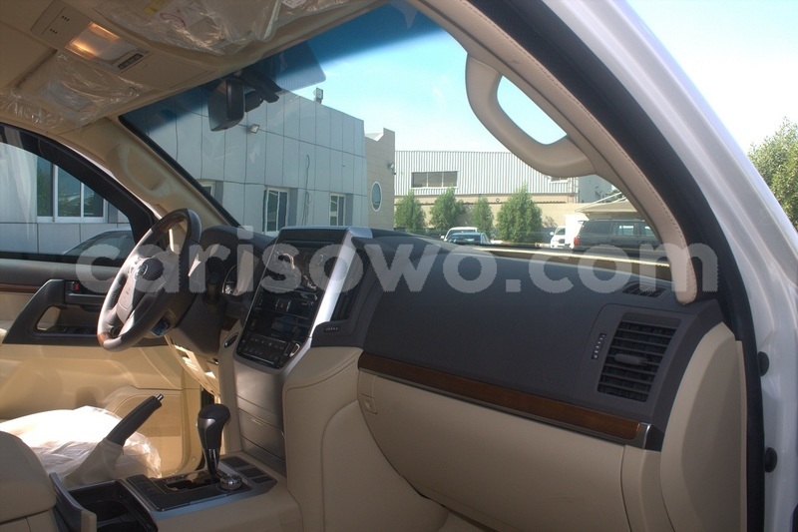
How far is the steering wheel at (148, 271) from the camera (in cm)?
151.2
